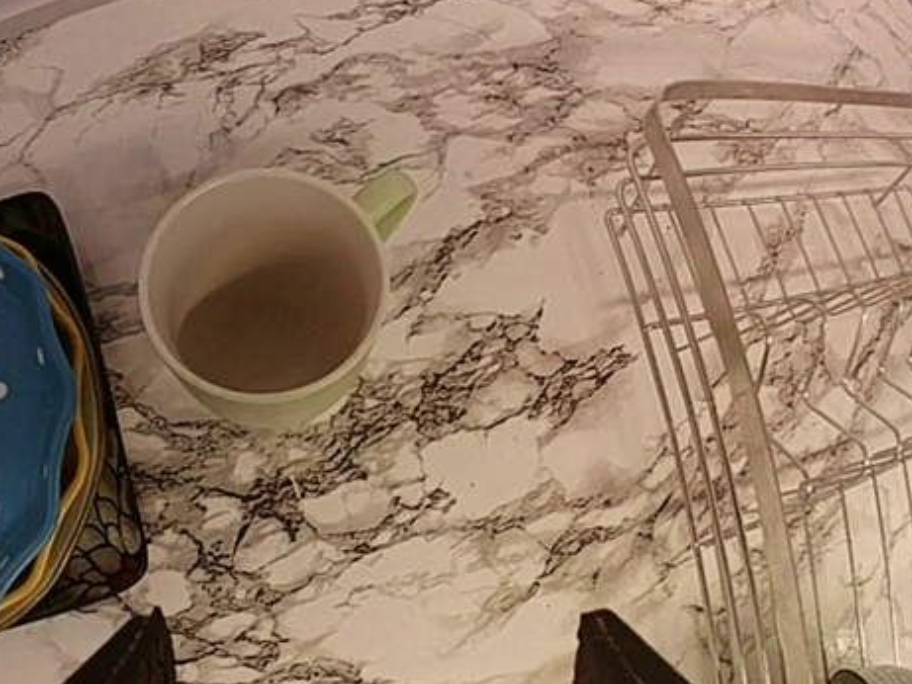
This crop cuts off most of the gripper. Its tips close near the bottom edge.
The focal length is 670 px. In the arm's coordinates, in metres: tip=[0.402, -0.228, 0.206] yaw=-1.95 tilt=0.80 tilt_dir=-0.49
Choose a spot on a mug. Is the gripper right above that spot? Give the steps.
Mug: pixel (264, 275)
Spot straight below the gripper: (325, 588)
Offset right in the image ≈ -0.028 m
Offset up in the image ≈ 0.130 m
Image right, in the arm's axes = (cos(yaw), sin(yaw)) = (cos(-1.95), sin(-1.95)) = (-0.370, -0.929)
Image up, in the arm's axes = (-sin(yaw), cos(yaw)) = (0.929, -0.370)
Move = offset right * image right + offset up * image up = -0.028 * (-0.370, -0.929) + 0.130 * (0.929, -0.370) = (0.131, -0.022) m
Target = tip + move = (0.402, -0.228) + (0.131, -0.022) = (0.533, -0.250) m
Length of the move = sqrt(0.131^2 + (-0.022)^2) = 0.133 m
Lined up (within 0.02 m)? 0.133 >= 0.02, so no
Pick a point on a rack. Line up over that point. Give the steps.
Rack: pixel (800, 256)
Spot straight below the gripper: (325, 588)
Offset right in the image ≈ 0.294 m
Offset up in the image ≈ 0.172 m
Image right, in the arm's axes = (cos(yaw), sin(yaw)) = (cos(-1.95), sin(-1.95)) = (-0.370, -0.929)
Image up, in the arm's axes = (-sin(yaw), cos(yaw)) = (0.929, -0.370)
Move = offset right * image right + offset up * image up = 0.294 * (-0.370, -0.929) + 0.172 * (0.929, -0.370) = (0.051, -0.337) m
Target = tip + move = (0.402, -0.228) + (0.051, -0.337) = (0.453, -0.565) m
Length of the move = sqrt(0.051^2 + (-0.337)^2) = 0.341 m
Already lined up (within 0.02 m)? 0.341 >= 0.02, so no
